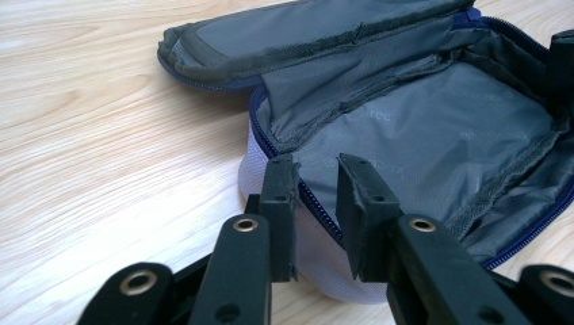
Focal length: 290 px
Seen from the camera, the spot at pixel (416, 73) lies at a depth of 0.21 meters.
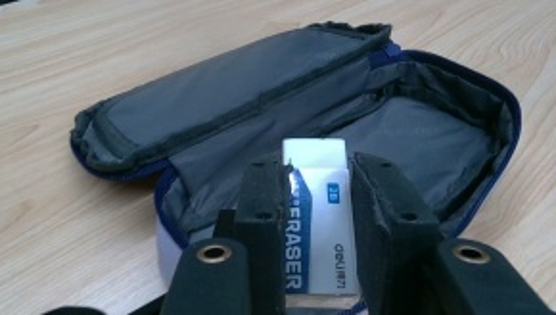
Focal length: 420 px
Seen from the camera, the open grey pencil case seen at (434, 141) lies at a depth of 0.27 meters.
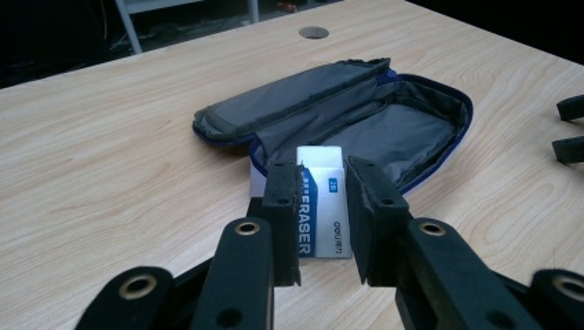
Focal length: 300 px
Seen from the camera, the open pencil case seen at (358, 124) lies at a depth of 0.32 meters.
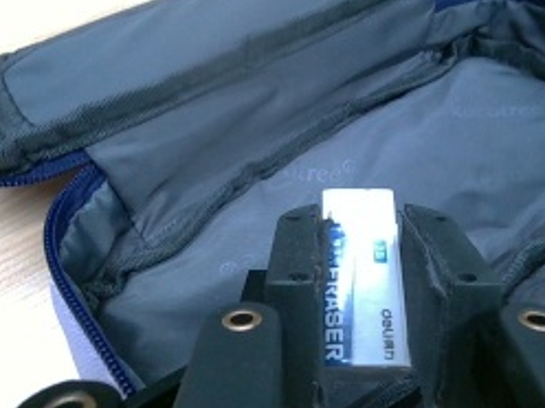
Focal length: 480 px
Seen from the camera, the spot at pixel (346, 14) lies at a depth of 0.18 meters.
